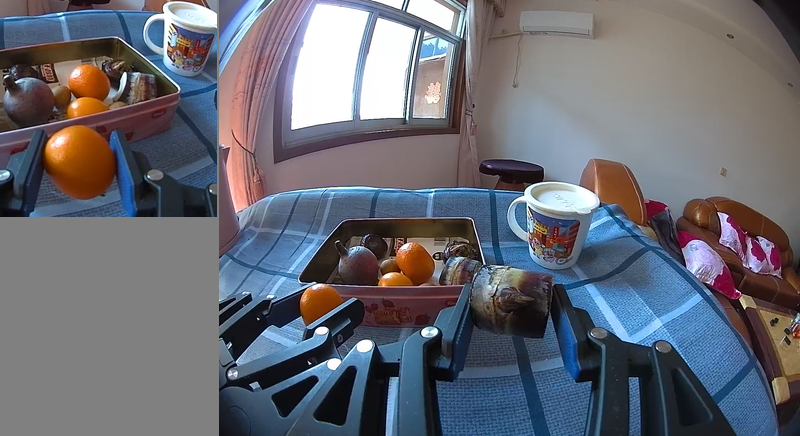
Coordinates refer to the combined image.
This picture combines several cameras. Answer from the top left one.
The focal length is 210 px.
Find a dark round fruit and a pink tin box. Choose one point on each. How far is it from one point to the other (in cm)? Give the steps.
Dark round fruit: pixel (27, 102), depth ≈ 18.6 cm
Pink tin box: pixel (147, 126), depth ≈ 19.2 cm
Difference across the image ≈ 11.5 cm
Depth difference = 19.2 - 18.6 = 0.6 cm
Distance = sqrt(difference across the image^2 + depth difference^2) = sqrt(11.5^2 + 0.6^2) = 11.5 cm
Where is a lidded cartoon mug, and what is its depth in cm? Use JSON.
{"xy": [187, 38], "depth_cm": 26.4}
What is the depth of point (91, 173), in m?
0.09
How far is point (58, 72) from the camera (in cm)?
29.7
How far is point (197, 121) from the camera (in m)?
0.22
